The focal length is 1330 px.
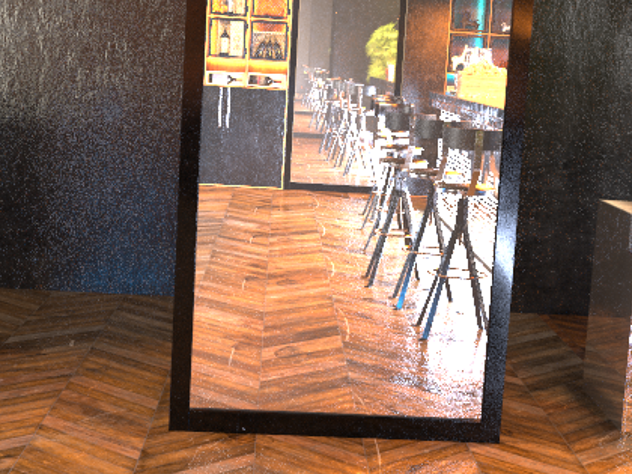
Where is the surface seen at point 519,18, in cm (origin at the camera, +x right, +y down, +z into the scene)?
(74, -80, 484)

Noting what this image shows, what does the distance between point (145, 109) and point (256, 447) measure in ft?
10.5

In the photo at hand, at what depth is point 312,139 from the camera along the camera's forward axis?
4913mm

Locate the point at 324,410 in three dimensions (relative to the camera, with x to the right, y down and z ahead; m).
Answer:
(0.03, 0.66, 5.05)

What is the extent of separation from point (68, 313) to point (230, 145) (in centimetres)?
251

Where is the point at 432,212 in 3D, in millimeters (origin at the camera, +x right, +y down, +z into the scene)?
(436, -90, 4960)

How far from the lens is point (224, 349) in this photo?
197 inches

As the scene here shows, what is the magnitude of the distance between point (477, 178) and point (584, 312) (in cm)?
312

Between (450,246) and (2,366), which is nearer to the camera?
(450,246)

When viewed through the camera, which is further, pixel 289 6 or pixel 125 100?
pixel 125 100

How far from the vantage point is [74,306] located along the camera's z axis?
24.0 ft

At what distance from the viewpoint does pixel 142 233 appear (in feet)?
25.3

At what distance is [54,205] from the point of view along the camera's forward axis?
7666 millimetres

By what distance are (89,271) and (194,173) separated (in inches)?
118

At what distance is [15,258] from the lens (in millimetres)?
7704

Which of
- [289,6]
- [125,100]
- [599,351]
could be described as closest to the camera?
[289,6]

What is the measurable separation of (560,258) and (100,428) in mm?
3608

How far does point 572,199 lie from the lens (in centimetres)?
774

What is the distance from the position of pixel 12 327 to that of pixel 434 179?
2.69m

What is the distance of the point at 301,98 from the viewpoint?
489 cm

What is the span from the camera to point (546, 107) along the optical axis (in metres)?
7.66

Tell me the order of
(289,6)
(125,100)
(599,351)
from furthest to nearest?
(125,100)
(599,351)
(289,6)
